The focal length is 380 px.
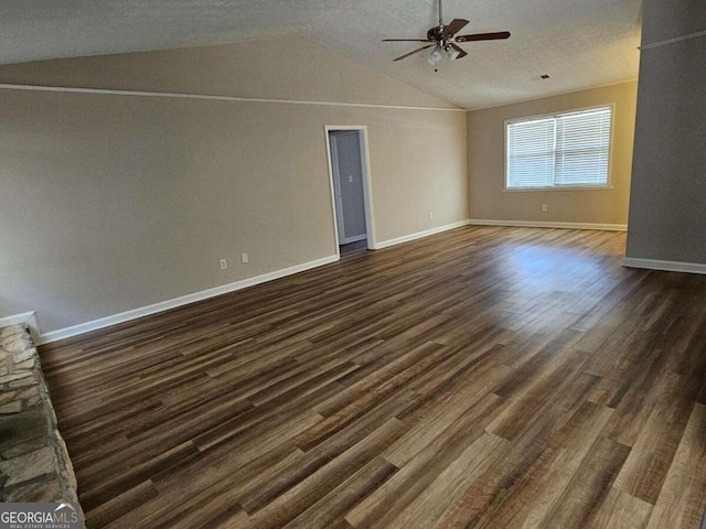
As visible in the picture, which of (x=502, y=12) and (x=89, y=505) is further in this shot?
(x=502, y=12)

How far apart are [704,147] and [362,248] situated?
4.79m

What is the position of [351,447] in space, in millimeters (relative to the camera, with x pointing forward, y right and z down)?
(1946, -9, 947)

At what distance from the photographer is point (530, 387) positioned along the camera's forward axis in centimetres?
232

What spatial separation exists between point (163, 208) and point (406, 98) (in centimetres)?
472

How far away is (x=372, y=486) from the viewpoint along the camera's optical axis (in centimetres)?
169

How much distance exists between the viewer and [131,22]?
2.91m

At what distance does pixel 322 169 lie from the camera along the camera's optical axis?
19.2ft

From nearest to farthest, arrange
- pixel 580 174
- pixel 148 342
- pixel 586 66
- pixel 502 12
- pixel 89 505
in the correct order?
pixel 89 505
pixel 148 342
pixel 502 12
pixel 586 66
pixel 580 174

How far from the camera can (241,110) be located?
494 centimetres

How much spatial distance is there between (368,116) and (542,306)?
4.34 m

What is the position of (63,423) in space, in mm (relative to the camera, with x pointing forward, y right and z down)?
(2400, -1841, 1014)

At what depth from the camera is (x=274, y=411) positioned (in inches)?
91.7

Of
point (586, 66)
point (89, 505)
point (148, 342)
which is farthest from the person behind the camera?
point (586, 66)

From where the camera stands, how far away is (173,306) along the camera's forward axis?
15.0 ft

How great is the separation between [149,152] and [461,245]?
4.88 meters

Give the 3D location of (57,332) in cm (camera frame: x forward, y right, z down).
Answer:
(388, -304, 70)

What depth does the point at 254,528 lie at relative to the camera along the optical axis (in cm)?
154

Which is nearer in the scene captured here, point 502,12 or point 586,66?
point 502,12

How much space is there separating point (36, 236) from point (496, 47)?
5901mm

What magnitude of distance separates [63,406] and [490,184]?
7993mm

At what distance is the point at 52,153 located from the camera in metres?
3.69

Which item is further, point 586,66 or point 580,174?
point 580,174
